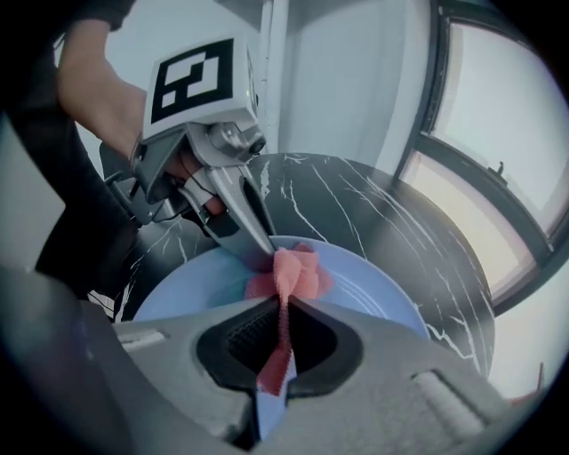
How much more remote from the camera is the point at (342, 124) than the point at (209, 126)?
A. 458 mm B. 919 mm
A. 458 mm
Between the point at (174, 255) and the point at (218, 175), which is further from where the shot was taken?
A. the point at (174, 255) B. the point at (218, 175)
A. the point at (174, 255)
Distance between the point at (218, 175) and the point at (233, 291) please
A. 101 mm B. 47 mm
A. 101 mm
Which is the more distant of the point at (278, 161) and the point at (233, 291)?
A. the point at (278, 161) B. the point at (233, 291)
A. the point at (278, 161)
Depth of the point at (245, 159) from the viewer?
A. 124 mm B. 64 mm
A. 124 mm
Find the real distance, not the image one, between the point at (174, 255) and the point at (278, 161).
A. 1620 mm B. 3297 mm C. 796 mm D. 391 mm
D. 391 mm
